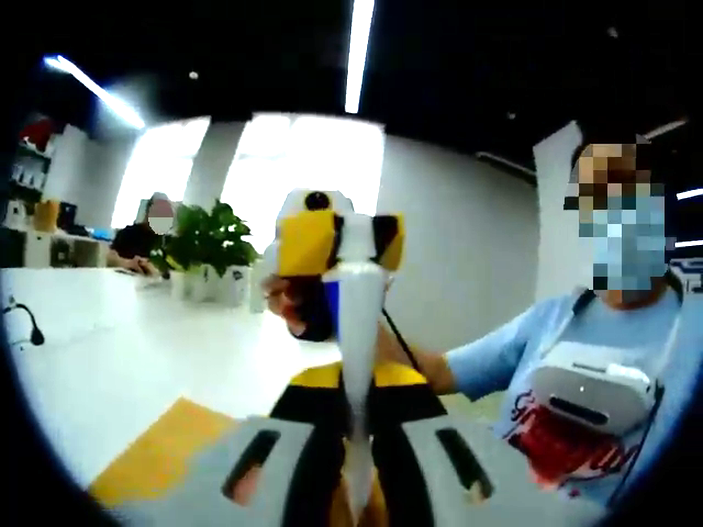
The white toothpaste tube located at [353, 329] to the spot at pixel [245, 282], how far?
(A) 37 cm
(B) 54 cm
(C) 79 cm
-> (C) 79 cm
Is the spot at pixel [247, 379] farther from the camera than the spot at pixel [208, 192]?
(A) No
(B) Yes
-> (A) No
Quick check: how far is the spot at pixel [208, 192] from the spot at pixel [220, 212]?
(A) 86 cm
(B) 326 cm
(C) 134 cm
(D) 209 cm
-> (D) 209 cm
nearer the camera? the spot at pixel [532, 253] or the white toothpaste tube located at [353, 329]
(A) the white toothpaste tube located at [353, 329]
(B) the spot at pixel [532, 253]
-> (A) the white toothpaste tube located at [353, 329]
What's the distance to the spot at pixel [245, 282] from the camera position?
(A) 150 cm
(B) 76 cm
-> (B) 76 cm
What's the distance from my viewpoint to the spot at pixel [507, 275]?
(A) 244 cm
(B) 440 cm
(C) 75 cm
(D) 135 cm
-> (A) 244 cm
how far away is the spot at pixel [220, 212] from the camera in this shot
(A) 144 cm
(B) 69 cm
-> (B) 69 cm
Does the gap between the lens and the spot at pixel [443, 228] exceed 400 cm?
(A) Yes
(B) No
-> (B) No
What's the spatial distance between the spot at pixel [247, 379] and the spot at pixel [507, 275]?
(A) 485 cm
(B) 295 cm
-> (B) 295 cm
